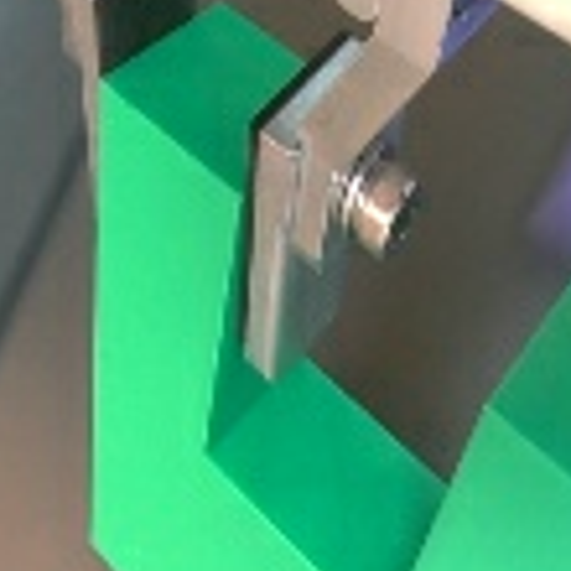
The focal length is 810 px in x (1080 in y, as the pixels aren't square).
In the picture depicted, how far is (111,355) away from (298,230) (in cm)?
6.0

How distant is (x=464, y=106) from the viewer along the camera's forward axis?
1.392 ft

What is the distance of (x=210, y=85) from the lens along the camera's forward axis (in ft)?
0.46

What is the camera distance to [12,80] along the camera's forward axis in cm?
44.2

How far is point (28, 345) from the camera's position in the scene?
46.5 centimetres

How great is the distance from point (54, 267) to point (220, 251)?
0.36 meters

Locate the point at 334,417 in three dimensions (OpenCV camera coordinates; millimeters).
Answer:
(10, 21, 169)

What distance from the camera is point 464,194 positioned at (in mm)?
420

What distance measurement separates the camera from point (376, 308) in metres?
0.42

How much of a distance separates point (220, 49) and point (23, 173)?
33.7cm

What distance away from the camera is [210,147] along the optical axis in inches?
5.15

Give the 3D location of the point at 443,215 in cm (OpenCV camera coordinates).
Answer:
(7.6, -2.5, 42.1)

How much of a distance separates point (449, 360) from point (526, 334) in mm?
36

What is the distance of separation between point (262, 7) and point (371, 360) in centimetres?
15.4

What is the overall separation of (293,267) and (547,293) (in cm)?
30.9

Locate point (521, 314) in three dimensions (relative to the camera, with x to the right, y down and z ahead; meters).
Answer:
(0.111, 0.012, 0.409)

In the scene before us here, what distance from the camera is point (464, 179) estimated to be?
1.381 ft

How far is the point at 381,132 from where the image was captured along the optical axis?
0.11m
